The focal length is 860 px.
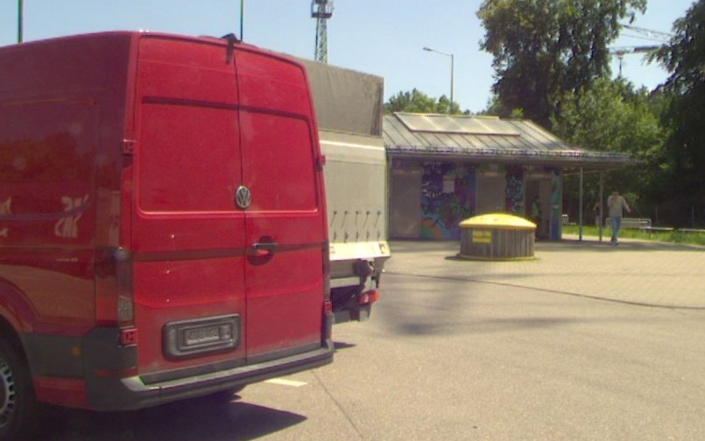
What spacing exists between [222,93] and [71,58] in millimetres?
926

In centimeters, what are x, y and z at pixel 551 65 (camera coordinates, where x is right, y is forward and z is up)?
(1516, 6471, 1136)

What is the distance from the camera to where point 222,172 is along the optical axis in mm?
5432

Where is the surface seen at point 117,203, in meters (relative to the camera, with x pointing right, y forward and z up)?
(-1.33, 4.93, 0.09)

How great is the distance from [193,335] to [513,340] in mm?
5307

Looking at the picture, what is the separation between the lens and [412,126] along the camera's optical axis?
30678 millimetres

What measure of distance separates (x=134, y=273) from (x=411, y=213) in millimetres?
24336

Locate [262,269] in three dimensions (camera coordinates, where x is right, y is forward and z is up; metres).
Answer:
(-0.59, 5.67, -0.31)

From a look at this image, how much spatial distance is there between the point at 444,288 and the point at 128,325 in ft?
36.3

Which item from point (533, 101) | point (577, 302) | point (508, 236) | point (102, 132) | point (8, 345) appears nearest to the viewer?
point (102, 132)

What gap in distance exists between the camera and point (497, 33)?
6401cm

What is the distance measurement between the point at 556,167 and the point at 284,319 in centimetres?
2562

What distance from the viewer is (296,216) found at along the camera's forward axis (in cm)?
596

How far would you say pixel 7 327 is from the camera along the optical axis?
19.7 feet

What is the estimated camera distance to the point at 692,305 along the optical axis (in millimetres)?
13020

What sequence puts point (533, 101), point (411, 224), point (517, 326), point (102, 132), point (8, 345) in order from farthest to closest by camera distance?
point (533, 101) → point (411, 224) → point (517, 326) → point (8, 345) → point (102, 132)

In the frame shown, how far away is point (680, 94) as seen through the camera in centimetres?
5336

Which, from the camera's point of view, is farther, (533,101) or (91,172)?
(533,101)

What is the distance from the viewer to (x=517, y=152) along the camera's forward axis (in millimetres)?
28368

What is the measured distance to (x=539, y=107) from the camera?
2504 inches

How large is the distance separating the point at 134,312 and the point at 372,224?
4.73m

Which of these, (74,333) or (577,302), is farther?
(577,302)

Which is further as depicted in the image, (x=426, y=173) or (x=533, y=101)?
(x=533, y=101)
